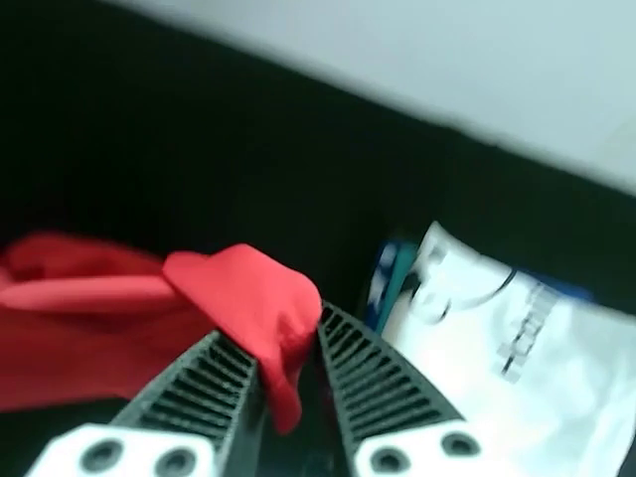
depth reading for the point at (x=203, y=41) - 434 mm.
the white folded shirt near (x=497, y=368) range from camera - 299 mm.
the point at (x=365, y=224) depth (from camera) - 393 mm.
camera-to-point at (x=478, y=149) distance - 442 mm.
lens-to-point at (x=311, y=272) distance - 369 mm.
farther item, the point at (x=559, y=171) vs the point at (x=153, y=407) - The point at (x=559, y=171).
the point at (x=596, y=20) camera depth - 342 mm.
